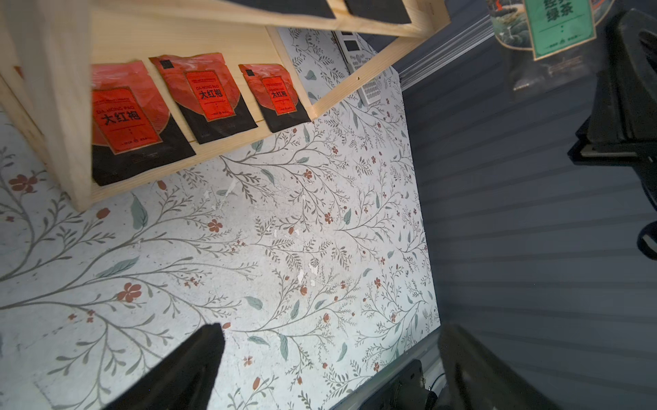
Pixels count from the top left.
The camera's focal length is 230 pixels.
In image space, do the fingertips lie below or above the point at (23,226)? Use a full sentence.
In the image, the fingertips are below the point at (23,226).
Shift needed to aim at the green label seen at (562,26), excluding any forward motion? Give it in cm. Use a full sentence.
Before approaching the green label seen at (562,26), the arm must first move 15.4 cm to the right and 11.8 cm up.
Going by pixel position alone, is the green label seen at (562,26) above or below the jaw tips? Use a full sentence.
The green label seen at (562,26) appears above the jaw tips in the camera image.
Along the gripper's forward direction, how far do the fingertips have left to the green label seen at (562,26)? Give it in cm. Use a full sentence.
Projected onto the approach axis, the distance from the fingertips to the green label seen at (562,26) comes to 12.2 cm.
